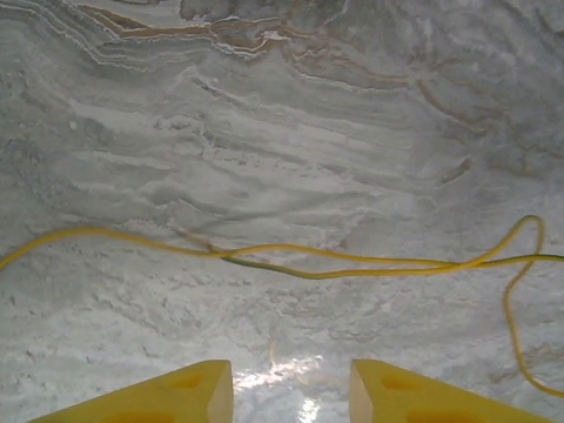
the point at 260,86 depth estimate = 182 mm.
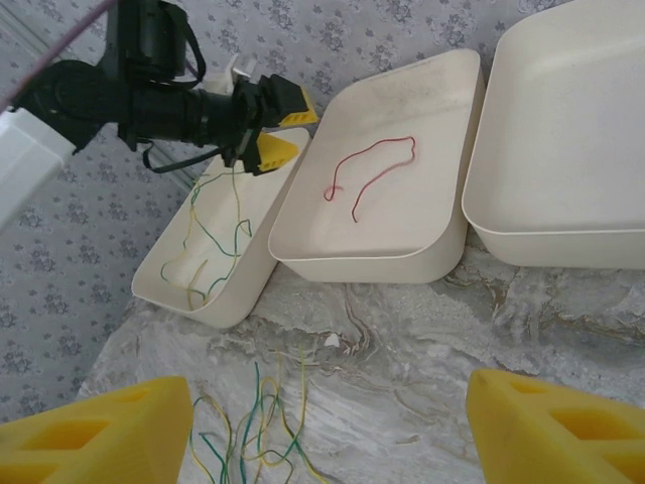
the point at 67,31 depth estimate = 746 mm.
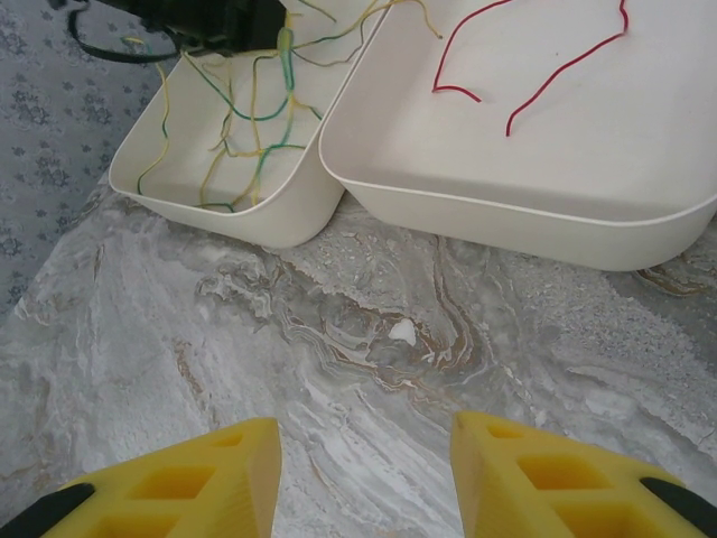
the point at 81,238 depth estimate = 564 mm.
